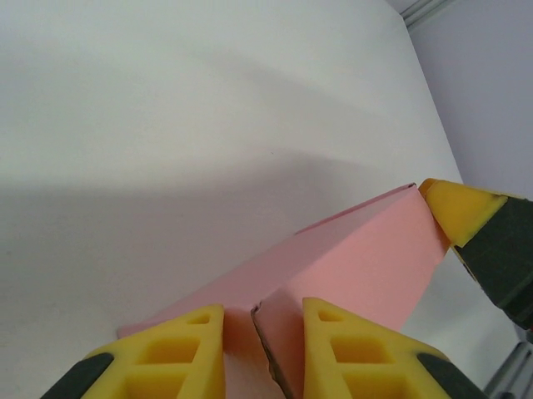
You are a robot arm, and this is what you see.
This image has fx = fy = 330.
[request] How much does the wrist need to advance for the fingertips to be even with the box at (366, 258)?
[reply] 37 mm
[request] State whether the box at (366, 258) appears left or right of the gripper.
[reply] right
